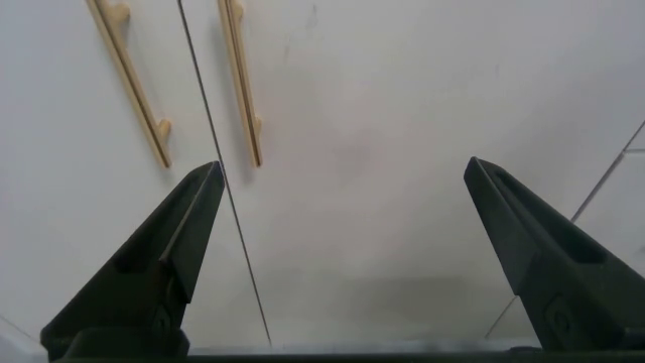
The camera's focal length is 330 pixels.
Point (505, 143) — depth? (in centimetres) 28.9 cm
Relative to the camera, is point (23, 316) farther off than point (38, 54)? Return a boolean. true
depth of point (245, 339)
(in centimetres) 55.9 cm
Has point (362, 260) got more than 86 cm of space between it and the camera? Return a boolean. false
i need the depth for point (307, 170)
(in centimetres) 29.9 cm
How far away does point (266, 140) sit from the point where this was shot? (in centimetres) 27.4 cm
